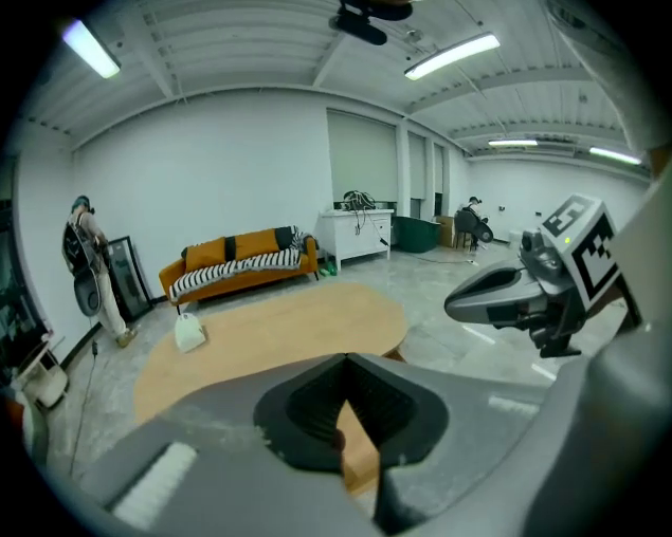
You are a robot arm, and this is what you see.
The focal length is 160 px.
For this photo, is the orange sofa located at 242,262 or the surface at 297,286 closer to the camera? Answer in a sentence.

In the comparison between the orange sofa located at 242,262 and the surface at 297,286, the closer to the camera is the orange sofa located at 242,262.

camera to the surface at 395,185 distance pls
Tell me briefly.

The depth of the surface at 395,185 is 2.77 meters.

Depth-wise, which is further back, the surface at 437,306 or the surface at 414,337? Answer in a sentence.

Checking the surface at 437,306 against the surface at 414,337, the farther from the camera turns out to be the surface at 437,306.

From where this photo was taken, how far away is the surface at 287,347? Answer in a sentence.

In camera coordinates, the surface at 287,347 has a depth of 0.45 meters.

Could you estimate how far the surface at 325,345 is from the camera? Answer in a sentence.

The range from the camera to the surface at 325,345 is 0.45 meters.

